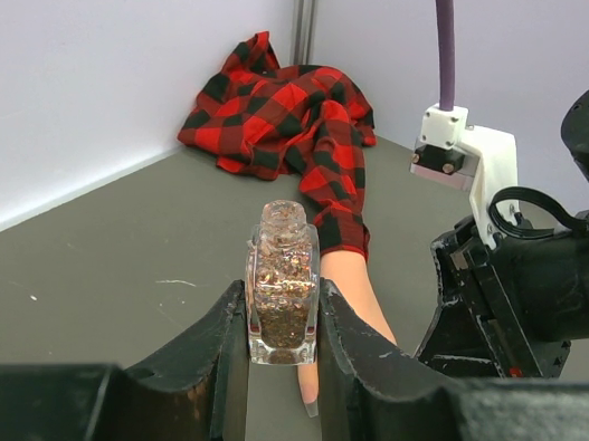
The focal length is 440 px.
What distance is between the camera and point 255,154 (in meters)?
0.58

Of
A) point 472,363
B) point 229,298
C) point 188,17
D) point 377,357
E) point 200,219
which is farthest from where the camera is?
point 188,17

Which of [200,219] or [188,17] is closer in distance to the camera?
[200,219]

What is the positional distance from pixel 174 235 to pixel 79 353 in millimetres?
170

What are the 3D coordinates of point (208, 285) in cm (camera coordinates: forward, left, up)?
(44.1, 8.8, -6.6)

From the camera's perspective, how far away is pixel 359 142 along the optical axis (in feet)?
2.10

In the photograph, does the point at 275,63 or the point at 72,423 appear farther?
the point at 275,63

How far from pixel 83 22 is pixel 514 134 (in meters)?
0.56

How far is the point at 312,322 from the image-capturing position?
4.66 inches

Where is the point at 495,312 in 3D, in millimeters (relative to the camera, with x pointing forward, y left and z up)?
(229, -105, -48)

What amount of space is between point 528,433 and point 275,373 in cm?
36.1

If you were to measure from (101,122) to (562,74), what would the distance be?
58.1 cm

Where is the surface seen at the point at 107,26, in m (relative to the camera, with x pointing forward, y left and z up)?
(0.508, 0.219, 0.228)

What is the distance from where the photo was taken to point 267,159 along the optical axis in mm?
585

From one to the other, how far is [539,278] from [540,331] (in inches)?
1.10

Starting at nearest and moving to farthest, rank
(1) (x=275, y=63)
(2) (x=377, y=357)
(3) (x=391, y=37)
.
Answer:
(2) (x=377, y=357), (3) (x=391, y=37), (1) (x=275, y=63)

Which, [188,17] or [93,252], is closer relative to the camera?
[93,252]

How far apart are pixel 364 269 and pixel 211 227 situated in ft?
0.62

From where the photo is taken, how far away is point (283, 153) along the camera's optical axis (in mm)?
601

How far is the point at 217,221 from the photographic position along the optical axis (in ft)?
1.71

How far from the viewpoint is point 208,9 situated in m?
0.61

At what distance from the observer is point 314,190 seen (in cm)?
53.1

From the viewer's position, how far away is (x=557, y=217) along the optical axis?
0.22m
